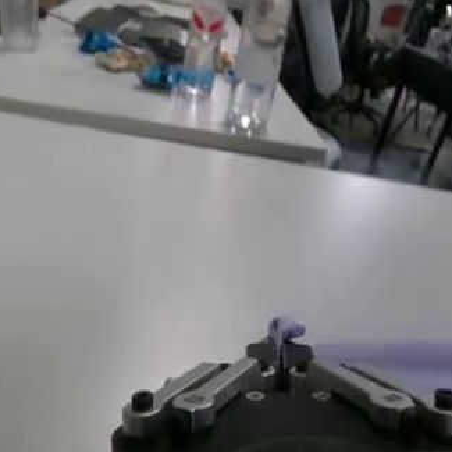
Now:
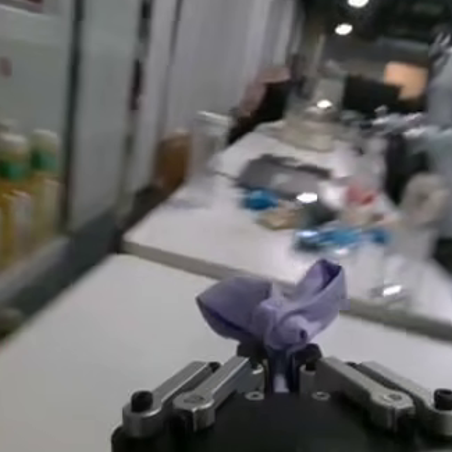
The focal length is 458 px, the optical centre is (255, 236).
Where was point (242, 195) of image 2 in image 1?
[78, 40]
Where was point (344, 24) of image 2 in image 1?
out of view
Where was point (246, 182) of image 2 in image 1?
[86, 28]
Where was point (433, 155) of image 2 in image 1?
[305, 3]
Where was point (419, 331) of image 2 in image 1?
[272, 158]
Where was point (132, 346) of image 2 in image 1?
out of view
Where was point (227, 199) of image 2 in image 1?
[58, 43]
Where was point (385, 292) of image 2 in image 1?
[237, 123]
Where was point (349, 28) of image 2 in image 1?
out of view
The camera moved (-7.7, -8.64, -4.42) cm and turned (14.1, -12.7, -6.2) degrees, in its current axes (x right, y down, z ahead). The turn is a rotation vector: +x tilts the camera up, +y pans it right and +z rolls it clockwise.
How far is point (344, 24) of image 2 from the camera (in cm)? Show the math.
Same point in image 1: out of view, so can't triangulate
Depth: about 521.9 cm
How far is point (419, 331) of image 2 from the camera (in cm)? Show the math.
Same point in image 1: (272, 158)
Lens distortion: small
Corrected for the turn = (272, 158) rotated by (-14.1, 12.7, 6.2) degrees = (378, 279)
Disparity in y = 279 - 331 = -52 px
Pixels from centre = 279 - 236 = 43 px
Depth = (focal length * move down - pixels from centre * move ahead) / disparity = (458 * (-8.64) - 43 * (-4.42)) / (-52) = (-3957.12 - (-190.06)) / (-52) = -3767.06 / (-52) = 72.4 cm
